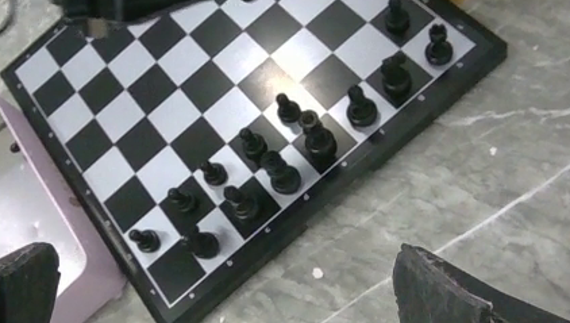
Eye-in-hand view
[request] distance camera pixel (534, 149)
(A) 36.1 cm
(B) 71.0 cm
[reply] A
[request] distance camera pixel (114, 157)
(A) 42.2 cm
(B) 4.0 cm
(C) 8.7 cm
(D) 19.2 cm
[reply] A
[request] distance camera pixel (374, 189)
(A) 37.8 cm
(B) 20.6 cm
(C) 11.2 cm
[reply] A
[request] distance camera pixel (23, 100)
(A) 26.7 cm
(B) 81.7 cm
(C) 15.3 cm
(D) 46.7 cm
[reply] D
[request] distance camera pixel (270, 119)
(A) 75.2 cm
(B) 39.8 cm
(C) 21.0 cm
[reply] B
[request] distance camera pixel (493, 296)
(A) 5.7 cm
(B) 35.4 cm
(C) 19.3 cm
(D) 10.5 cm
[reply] D
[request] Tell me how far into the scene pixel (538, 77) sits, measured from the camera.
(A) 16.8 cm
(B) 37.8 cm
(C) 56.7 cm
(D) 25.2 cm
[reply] B
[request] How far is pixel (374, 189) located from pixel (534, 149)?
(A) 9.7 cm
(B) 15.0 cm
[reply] A
